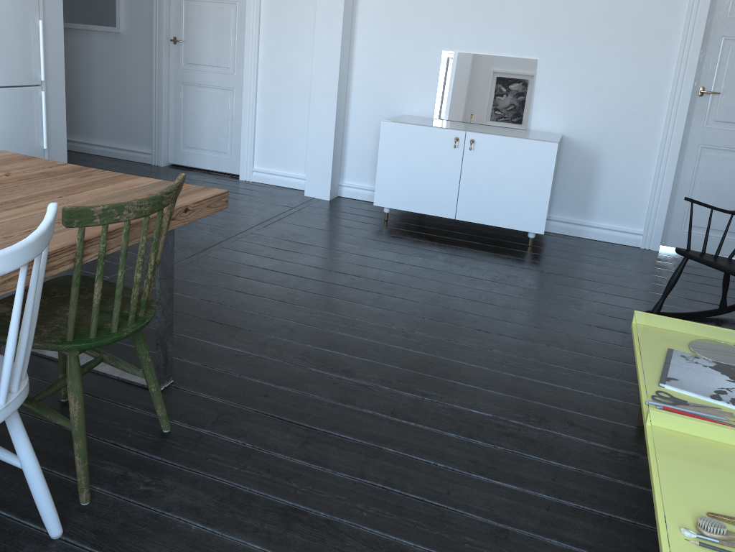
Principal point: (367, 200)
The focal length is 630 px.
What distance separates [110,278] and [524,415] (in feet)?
6.82

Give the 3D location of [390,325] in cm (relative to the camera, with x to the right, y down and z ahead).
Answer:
(11, 57, 290)

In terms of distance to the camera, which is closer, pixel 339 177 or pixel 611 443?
pixel 611 443

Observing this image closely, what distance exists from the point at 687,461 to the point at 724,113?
6474 mm

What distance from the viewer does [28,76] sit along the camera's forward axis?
3.84 meters

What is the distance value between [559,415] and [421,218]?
102 inches

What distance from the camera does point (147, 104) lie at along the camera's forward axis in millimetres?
5715

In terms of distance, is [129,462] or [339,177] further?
[339,177]

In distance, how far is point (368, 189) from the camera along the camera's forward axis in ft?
16.8

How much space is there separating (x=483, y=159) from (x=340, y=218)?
1.11 meters

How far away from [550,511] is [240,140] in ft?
14.1

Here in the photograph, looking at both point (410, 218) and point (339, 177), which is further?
point (339, 177)

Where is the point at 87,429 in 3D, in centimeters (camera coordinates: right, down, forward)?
(-87, 72, 198)

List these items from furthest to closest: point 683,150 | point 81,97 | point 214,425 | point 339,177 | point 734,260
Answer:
point 81,97 → point 339,177 → point 683,150 → point 734,260 → point 214,425

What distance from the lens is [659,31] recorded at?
4.23 m

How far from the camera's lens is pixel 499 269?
3792 millimetres

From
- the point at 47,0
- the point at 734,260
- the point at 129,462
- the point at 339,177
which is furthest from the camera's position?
the point at 339,177

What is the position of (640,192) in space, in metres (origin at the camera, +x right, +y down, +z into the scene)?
(1.93, -0.06, 4.46)

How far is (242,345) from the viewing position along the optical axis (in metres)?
2.60

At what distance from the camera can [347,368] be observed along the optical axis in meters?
2.48

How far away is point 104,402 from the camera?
2128mm

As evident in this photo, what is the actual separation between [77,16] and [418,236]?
383cm

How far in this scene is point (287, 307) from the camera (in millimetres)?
3002
